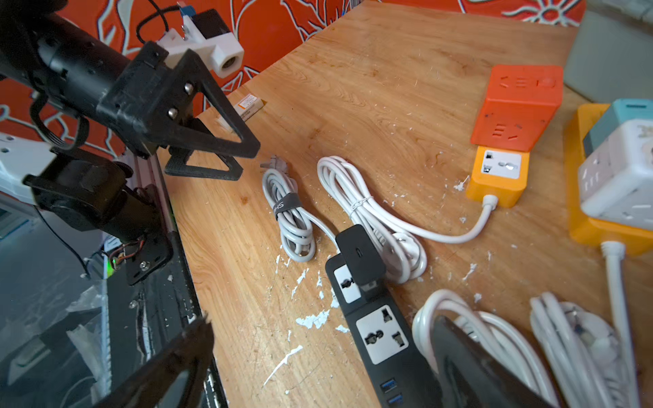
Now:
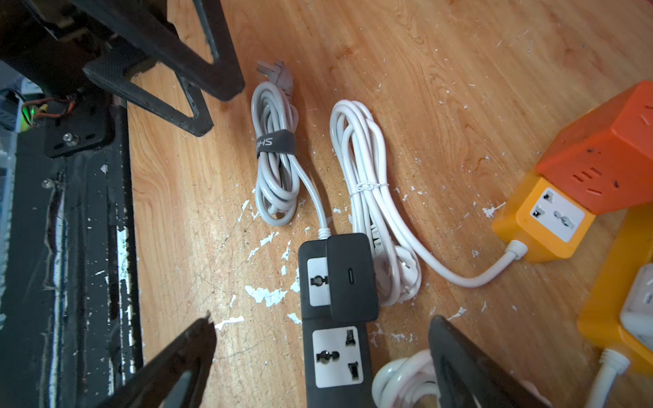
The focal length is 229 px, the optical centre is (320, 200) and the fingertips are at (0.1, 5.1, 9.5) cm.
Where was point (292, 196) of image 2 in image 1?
[309, 232]
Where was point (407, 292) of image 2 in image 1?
[419, 266]
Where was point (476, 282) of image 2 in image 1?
[470, 235]
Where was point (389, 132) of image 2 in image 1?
[364, 167]
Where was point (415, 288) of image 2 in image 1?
[422, 260]
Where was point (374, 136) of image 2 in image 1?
[350, 171]
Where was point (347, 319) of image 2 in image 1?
[366, 279]
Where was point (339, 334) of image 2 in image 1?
[376, 315]
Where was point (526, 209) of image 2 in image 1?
[477, 170]
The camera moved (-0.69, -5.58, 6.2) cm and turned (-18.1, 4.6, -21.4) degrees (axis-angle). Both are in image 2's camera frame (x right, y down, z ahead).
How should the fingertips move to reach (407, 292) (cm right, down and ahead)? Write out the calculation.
Match in image 1: (419, 266)
Lens distortion: small
With the camera's turn undone = (419, 266) rotated by (18.1, -4.6, 21.4) degrees = (378, 218)
Disparity in y = 218 - 292 = -74 px
Pixels from centre = 218 - 200 = 18 px
Depth = (focal length * move down - pixels from centre * move ahead) / disparity = (229 * (-5.58) - 18 * 6.2) / (-74) = (-1277.82 - 111.6) / (-74) = -1389.42 / (-74) = 18.8 cm
Right of the camera: about 7.2 cm
Down from the camera: about 7.1 cm
Offset = (right, down, depth) - fingertips = (7.2, 7.1, 18.8) - (0.1, 5.1, 9.5) = (7.1, 2.0, 9.3) cm
If I closed now, would that point be between the fingertips? no
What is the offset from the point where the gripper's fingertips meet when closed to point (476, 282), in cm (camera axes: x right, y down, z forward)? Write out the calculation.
Match in image 1: (470, 235)
Lens distortion: small
With the camera's turn undone = (470, 235) rotated by (18.1, -4.6, 21.4) degrees = (433, 209)
Disparity in y = 209 - 282 = -73 px
Pixels from centre = 209 - 200 = 9 px
Depth = (focal length * move down - pixels from centre * move ahead) / disparity = (229 * (-5.58) - 9 * 6.2) / (-73) = (-1277.82 - 55.8) / (-73) = -1333.62 / (-73) = 18.3 cm
Right of the camera: about 12.6 cm
Down from the camera: about 6.2 cm
Offset = (right, down, depth) - fingertips = (12.6, 6.2, 18.3) - (0.1, 5.1, 9.5) = (12.5, 1.1, 8.8) cm
If I closed now, would that point be between the fingertips? no
